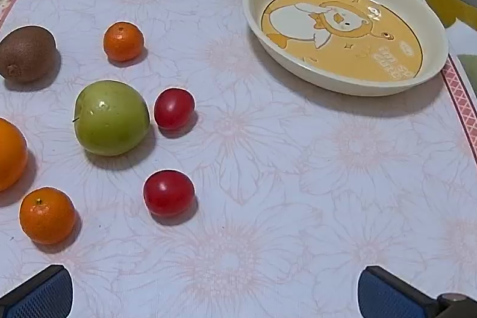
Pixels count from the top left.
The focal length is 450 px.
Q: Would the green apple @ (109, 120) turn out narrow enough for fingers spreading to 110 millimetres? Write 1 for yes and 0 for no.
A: 1
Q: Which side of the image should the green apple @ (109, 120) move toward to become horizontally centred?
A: Right
